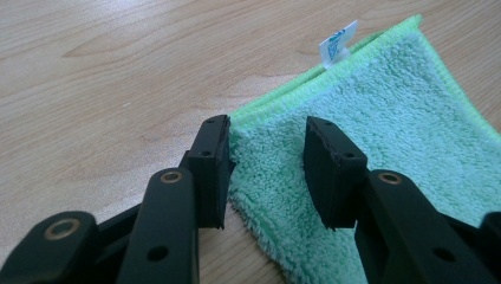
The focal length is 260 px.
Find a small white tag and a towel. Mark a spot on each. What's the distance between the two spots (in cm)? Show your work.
Small white tag: pixel (334, 51), depth ≈ 13.0 cm
Towel: pixel (389, 94), depth ≈ 12.3 cm
Offset across the image ≈ 3.3 cm
Depth offset = 13.0 - 12.3 = 0.7 cm
Distance = sqrt(offset across the image^2 + depth offset^2) = sqrt(3.3^2 + 0.7^2) = 3.4 cm
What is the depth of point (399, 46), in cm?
13.0
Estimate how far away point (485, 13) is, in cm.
18.3
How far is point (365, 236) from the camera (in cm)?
7.0
